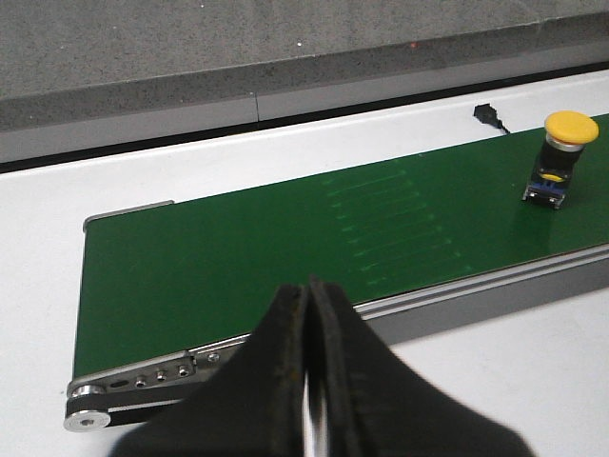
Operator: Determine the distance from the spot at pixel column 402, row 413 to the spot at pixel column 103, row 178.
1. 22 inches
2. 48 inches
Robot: 1.
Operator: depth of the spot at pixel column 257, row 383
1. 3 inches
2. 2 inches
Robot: 1.
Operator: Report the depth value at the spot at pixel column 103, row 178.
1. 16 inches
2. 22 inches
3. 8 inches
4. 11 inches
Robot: 2.
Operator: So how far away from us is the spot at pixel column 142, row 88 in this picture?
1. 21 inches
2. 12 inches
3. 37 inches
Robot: 1.
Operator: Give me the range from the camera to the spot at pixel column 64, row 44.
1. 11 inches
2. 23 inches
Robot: 2.
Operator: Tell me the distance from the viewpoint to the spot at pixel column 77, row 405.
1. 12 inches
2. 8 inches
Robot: 1.
